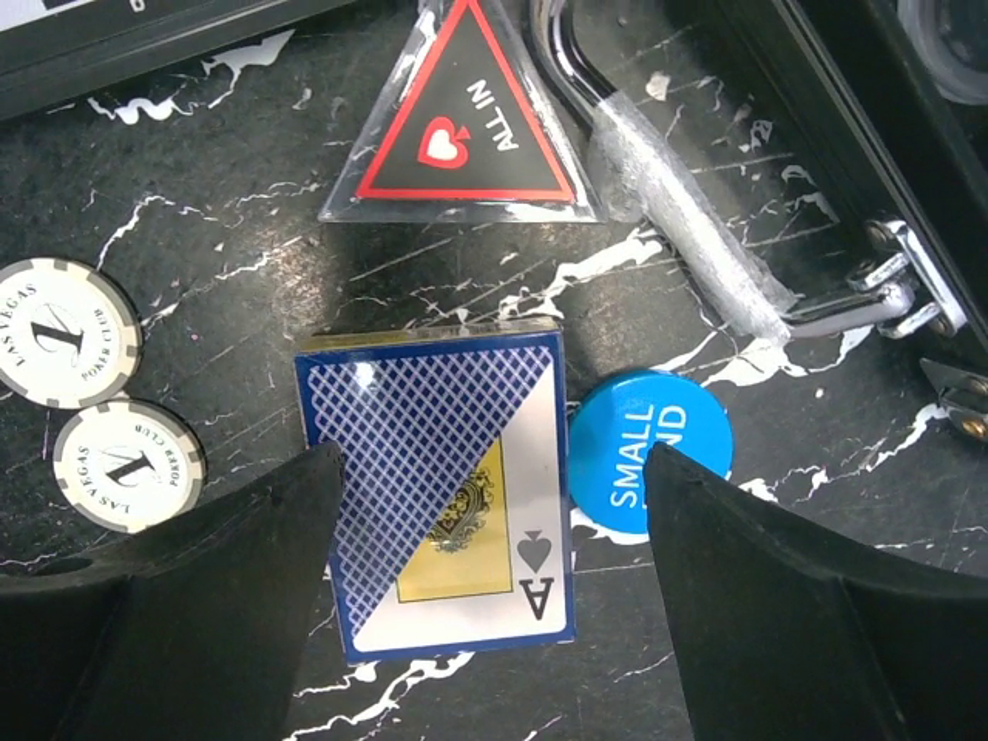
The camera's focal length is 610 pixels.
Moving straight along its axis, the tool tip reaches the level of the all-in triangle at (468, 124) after 5.6 centimeters.
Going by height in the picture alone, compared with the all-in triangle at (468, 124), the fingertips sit lower.
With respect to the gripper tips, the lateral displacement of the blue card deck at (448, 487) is 1.0 centimeters to the left.
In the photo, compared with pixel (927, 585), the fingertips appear higher.
